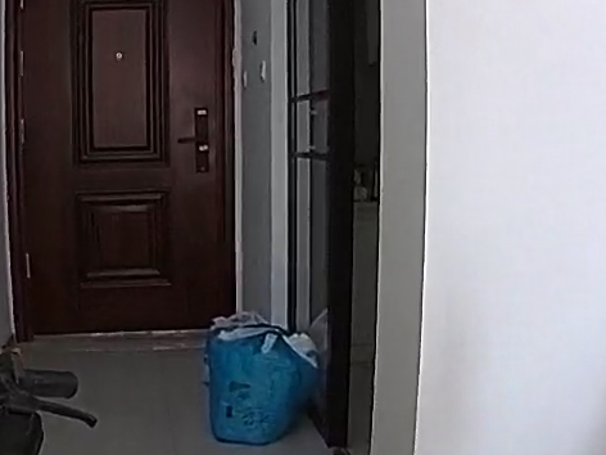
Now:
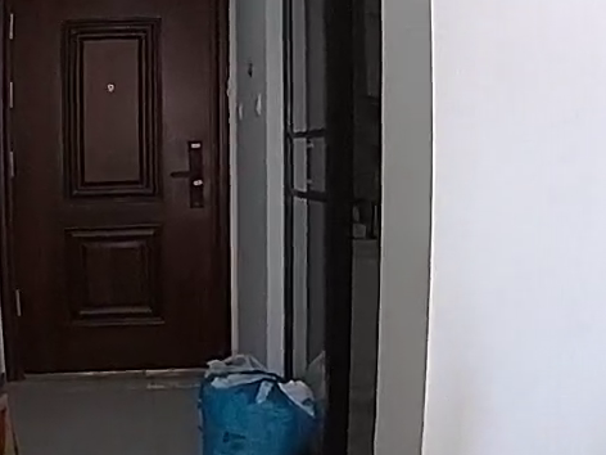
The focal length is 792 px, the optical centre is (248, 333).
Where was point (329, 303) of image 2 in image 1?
[331, 257]
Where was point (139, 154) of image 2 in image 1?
[147, 121]
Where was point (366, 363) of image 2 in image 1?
[367, 312]
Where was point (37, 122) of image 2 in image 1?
[47, 90]
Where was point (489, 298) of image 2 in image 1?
[481, 237]
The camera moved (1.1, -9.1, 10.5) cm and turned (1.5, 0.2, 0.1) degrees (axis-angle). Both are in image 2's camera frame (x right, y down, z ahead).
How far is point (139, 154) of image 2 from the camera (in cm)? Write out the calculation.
Same point in image 1: (147, 121)
Lens distortion: too large to triangulate
Estimated depth ≈ 397.7 cm
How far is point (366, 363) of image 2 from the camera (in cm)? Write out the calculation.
Same point in image 1: (367, 312)
Lens distortion: small
With the camera's turn undone = (367, 312) rotated by (-1.5, -0.2, -0.1) degrees = (364, 333)
Shift in y = 333 - 363 = -30 px
Pixels from centre = 333 - 333 = 0 px
Depth = (focal length · move down - pixels from centre · move ahead) / shift = (792 · (-9.1) - 0 · 10.5) / (-30) = (-7207.2 - 0) / (-30) = -7207.2 / (-30) = 240.2 cm
